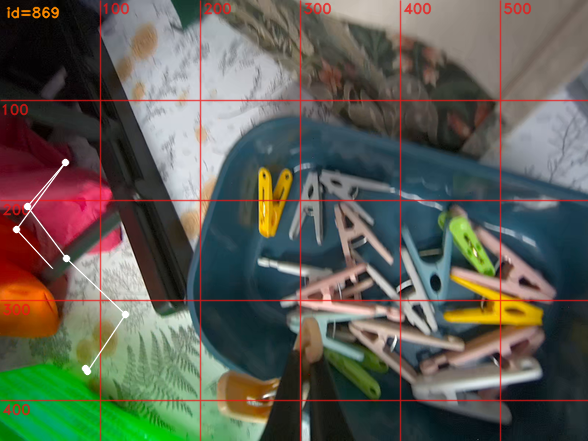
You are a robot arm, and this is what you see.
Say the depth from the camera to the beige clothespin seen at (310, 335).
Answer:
8.9 centimetres
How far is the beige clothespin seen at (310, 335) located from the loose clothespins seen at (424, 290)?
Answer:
12.1 centimetres
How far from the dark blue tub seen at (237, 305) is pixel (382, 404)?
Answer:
13.2 centimetres
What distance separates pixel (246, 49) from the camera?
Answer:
25.3 centimetres
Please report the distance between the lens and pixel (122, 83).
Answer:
30.7 centimetres
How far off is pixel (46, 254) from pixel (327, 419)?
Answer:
44.7 centimetres
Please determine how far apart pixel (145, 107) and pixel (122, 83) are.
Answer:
4.8 centimetres
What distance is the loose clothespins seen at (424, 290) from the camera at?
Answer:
17.3 centimetres
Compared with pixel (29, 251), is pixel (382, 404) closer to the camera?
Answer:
yes
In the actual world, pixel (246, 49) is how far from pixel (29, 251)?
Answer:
37.1 centimetres
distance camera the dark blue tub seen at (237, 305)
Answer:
21.3 centimetres
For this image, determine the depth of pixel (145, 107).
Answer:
29.4 centimetres
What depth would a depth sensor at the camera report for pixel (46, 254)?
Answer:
34.7 centimetres
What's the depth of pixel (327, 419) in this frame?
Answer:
6.0 centimetres
